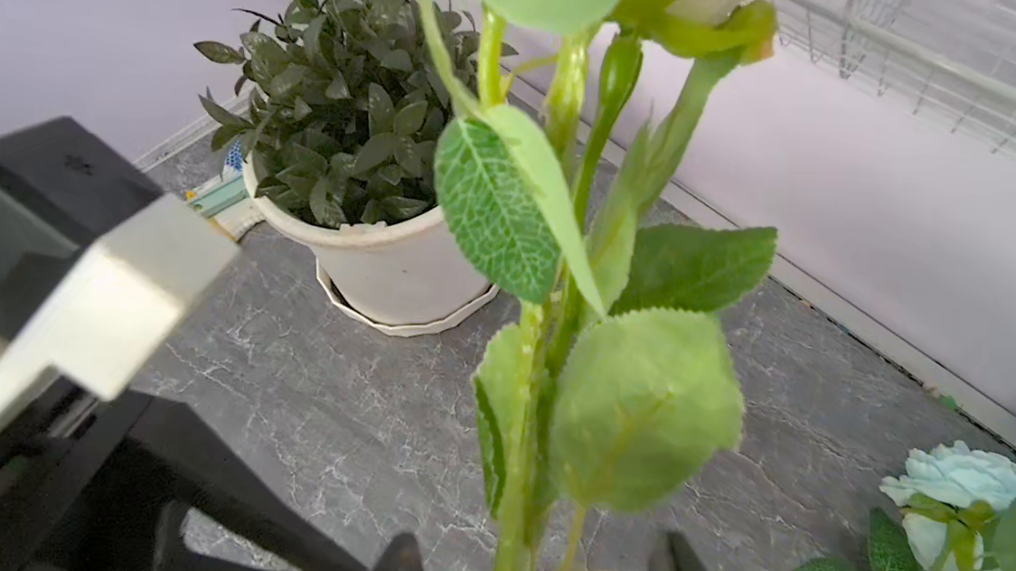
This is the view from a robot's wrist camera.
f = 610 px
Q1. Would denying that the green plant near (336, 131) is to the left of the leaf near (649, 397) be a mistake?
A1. Yes.

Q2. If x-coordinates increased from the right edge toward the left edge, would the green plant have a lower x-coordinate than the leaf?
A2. No.

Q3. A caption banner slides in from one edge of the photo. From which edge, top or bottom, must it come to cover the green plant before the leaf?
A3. Top.

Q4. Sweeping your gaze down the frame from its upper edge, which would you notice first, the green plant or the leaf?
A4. The green plant.

